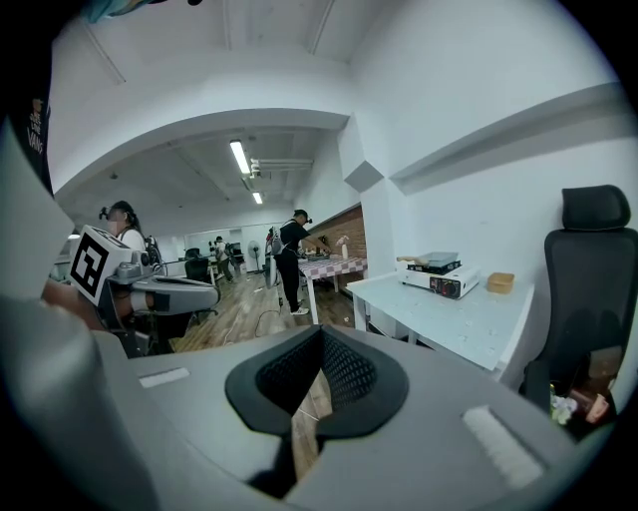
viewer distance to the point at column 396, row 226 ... 1.07 meters
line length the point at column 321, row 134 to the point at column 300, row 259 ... 2.24 meters
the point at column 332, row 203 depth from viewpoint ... 2.30 meters
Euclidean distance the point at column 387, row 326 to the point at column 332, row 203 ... 1.86 meters
